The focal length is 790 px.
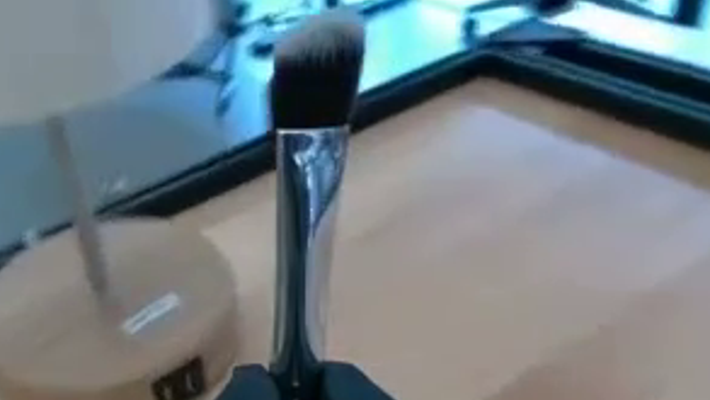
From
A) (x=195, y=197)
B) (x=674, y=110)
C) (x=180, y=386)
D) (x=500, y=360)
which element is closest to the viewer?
(x=180, y=386)

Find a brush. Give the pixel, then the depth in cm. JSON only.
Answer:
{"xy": [308, 219], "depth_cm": 9.8}

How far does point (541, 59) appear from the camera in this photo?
689 millimetres

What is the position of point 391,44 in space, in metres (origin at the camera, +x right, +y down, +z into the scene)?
(0.119, -0.591, 3.167)

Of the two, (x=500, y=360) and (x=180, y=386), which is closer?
(x=180, y=386)

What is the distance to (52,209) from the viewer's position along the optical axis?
7.381 feet

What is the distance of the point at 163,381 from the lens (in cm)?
35.2

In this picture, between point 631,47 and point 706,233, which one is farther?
point 631,47

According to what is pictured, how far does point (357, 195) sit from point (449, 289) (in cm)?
11.3

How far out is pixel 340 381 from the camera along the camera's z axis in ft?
0.31

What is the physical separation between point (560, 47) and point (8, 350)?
0.53 m

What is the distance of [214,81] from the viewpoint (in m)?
3.00

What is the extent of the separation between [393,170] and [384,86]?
0.11 meters

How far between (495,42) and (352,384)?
65.1cm

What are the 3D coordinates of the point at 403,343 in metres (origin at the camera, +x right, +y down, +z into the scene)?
(0.023, 0.075, 0.416)

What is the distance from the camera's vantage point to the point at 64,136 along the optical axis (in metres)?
0.34

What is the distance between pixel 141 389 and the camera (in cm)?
34.6

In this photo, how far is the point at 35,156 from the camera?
2547mm
